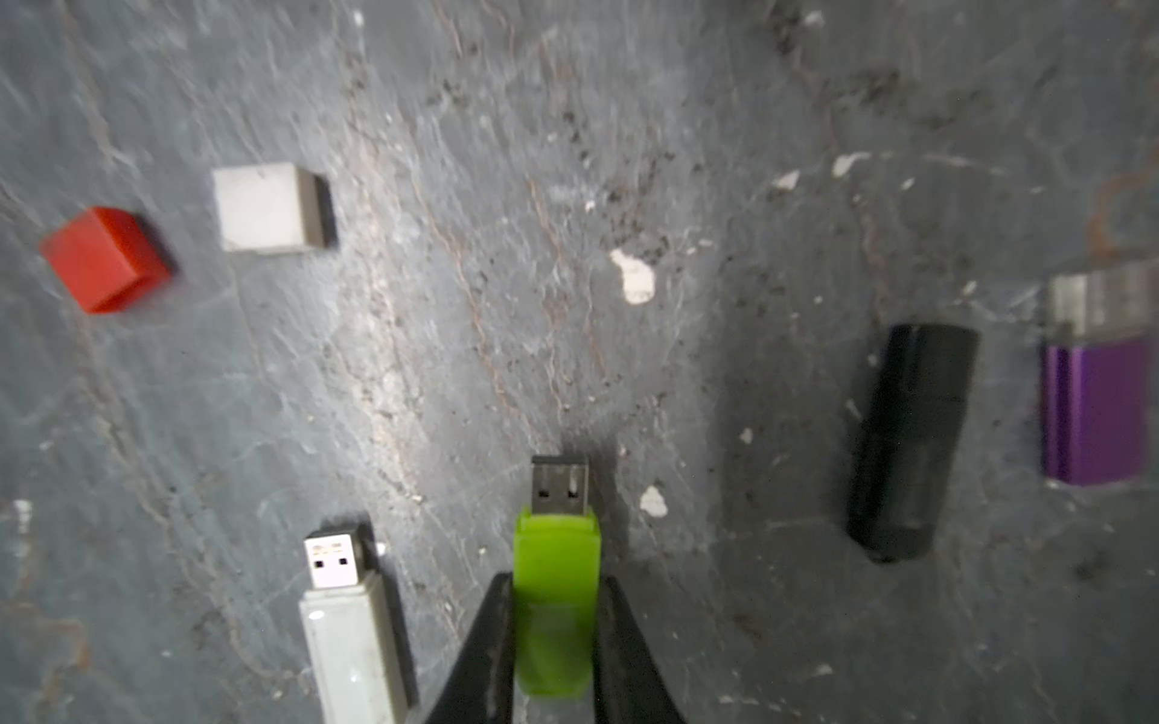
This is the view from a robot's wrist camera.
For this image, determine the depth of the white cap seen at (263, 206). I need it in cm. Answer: 8.6 cm
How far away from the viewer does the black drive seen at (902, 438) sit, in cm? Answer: 9.2 cm
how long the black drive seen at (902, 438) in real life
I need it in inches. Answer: 2.1 in
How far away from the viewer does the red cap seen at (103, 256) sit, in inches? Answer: 3.5 in
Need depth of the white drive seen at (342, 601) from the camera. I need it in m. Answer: 0.102 m
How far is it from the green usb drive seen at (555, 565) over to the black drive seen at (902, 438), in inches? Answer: 3.2 in
